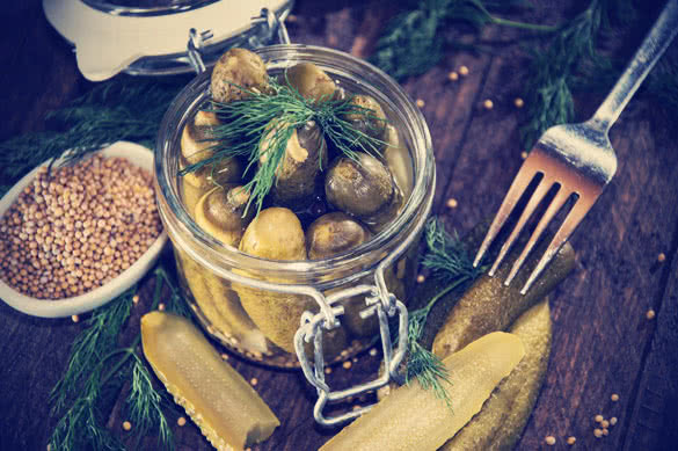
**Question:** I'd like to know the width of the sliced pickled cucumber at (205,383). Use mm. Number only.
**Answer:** 20

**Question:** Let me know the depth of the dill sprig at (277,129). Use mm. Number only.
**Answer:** 287

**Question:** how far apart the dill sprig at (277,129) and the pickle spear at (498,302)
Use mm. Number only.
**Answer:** 98

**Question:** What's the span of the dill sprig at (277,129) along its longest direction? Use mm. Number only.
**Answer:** 60

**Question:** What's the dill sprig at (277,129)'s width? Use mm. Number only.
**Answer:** 38

